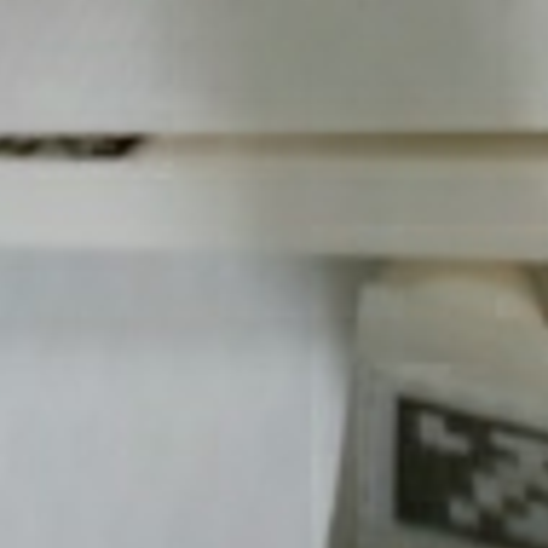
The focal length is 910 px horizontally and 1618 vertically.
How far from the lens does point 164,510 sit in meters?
0.153

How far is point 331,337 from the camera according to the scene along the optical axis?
0.145 metres

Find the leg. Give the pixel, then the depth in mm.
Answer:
(498, 533), 78 mm

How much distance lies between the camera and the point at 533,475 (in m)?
0.086

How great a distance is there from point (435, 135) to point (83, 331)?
64 millimetres

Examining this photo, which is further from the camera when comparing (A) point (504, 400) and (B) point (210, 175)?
(B) point (210, 175)

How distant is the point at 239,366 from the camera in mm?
148

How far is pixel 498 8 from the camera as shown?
110mm

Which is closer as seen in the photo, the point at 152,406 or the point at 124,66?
the point at 124,66

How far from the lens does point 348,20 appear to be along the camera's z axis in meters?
0.113

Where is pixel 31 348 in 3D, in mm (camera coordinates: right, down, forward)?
(-38, 7, 152)

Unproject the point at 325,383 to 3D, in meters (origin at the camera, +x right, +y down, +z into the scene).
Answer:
(0.008, 0.010, 0.146)

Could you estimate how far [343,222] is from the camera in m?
0.117

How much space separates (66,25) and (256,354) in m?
0.044

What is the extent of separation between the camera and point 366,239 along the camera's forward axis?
117mm

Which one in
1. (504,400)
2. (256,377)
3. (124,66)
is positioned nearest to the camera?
(504,400)

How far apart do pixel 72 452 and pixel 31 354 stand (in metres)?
0.011
